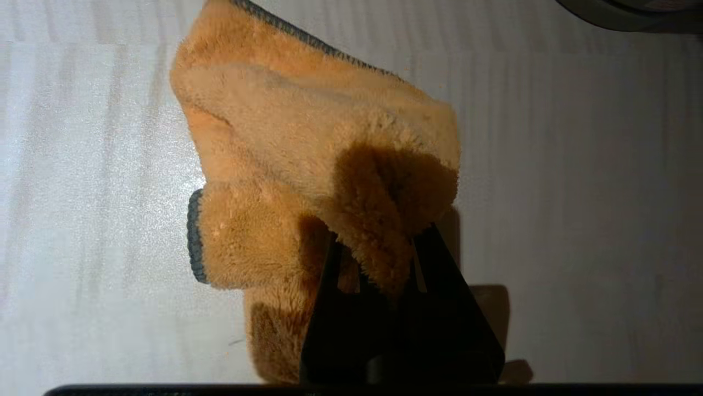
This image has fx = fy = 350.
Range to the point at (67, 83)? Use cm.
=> 17.4
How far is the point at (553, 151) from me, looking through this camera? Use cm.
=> 21.1
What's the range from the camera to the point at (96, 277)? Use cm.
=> 17.1
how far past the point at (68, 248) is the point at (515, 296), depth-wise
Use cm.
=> 3.5
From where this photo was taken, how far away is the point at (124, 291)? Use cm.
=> 17.2
